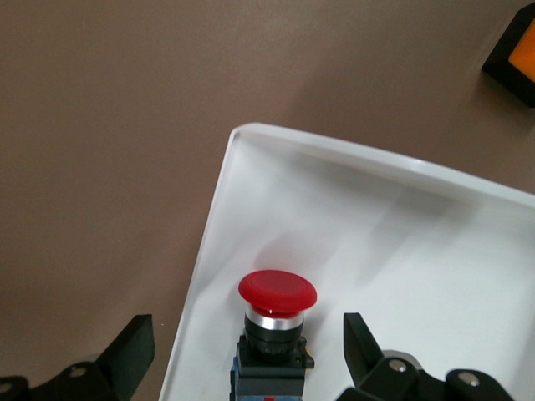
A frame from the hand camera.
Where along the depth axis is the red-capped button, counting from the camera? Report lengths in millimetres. about 162mm
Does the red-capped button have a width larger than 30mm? yes
